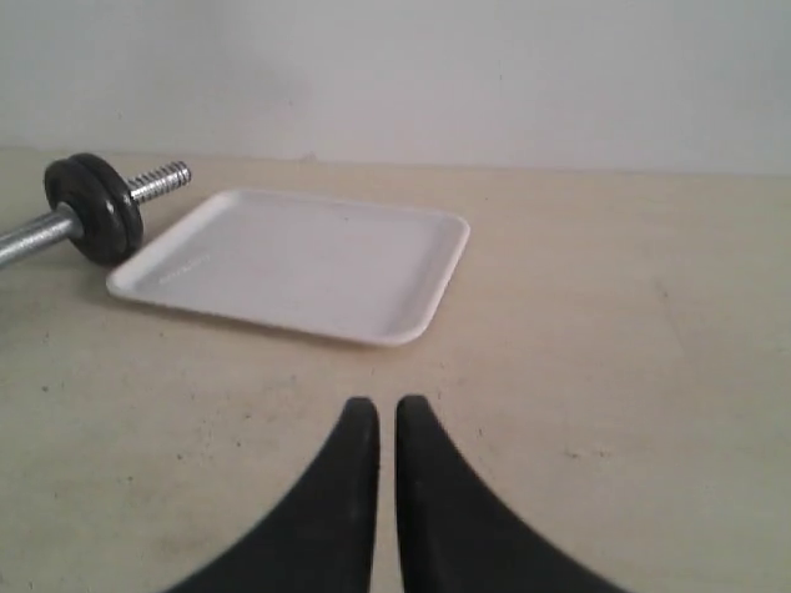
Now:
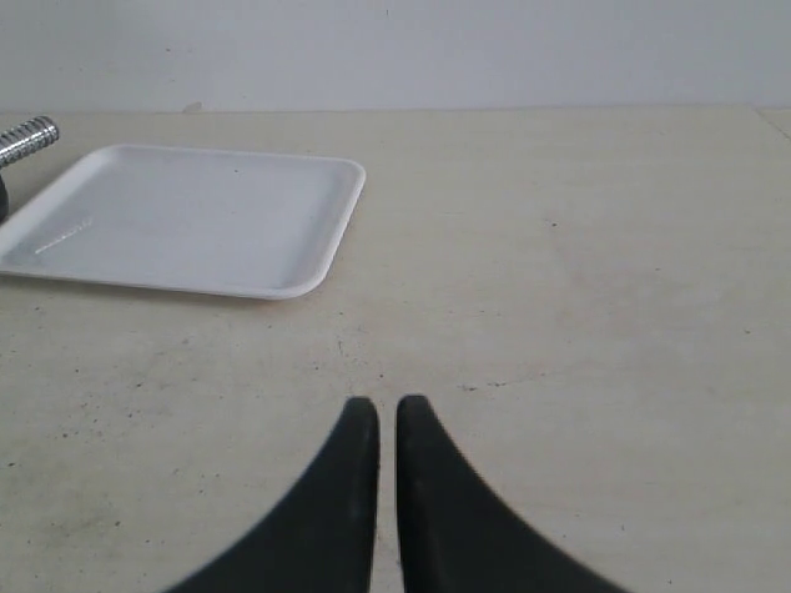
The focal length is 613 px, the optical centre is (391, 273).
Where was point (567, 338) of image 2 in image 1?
[676, 414]
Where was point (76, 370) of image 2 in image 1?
[193, 395]
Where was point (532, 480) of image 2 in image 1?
[638, 559]
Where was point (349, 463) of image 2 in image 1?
on the gripper
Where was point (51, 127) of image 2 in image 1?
[185, 171]
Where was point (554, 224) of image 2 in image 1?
[663, 293]
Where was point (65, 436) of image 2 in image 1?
[180, 457]
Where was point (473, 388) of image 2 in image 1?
[575, 456]
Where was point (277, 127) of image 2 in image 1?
[384, 181]
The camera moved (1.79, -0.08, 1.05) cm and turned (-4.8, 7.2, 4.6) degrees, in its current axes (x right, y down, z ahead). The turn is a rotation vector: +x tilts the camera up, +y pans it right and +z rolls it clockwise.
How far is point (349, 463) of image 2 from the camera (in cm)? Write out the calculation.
Same point in image 1: it moves with the camera, so can't triangulate
Depth by eye: about 8.9 cm
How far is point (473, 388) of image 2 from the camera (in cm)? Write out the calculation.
Same point in image 1: (575, 456)
Lens distortion: small
Corrected for the turn = (575, 456) rotated by (4.8, -7.2, -4.6) degrees = (502, 385)
Shift in x = 502 - 473 = 29 px
Pixels from centre = 502 - 391 = 111 px
Depth = (focal length * move right - pixels from centre * move ahead) / shift = (613 * 1.79 - 111 * 1.05) / 29 = (1097.27 - 116.55) / 29 = 980.72 / 29 = 33.8 cm
